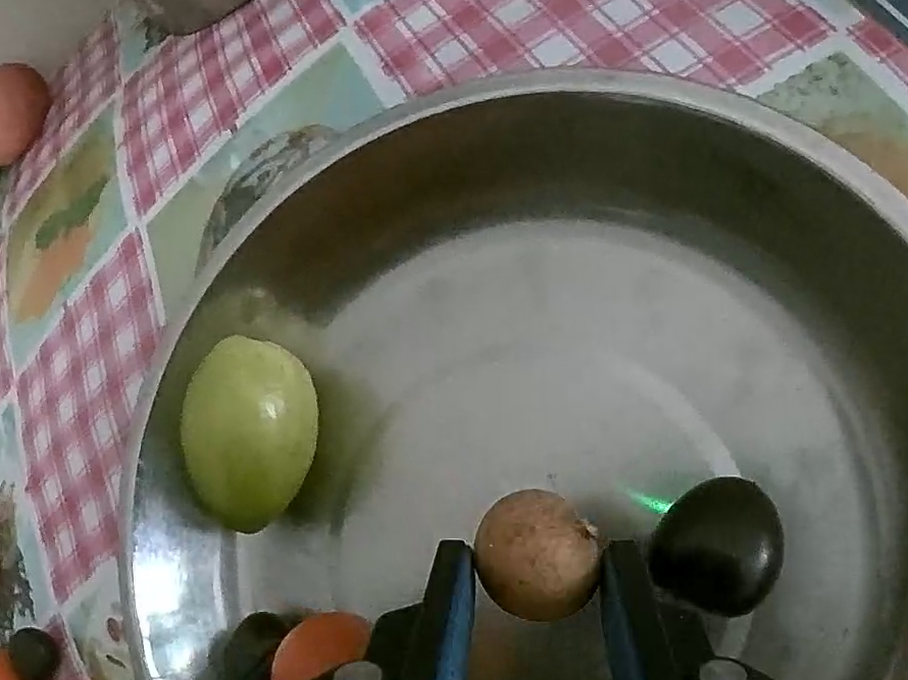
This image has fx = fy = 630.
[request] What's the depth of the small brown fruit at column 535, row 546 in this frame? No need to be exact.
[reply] Around 12 centimeters.
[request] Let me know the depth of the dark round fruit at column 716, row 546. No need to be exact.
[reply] Around 12 centimeters.
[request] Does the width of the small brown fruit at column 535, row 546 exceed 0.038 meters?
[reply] Nope.
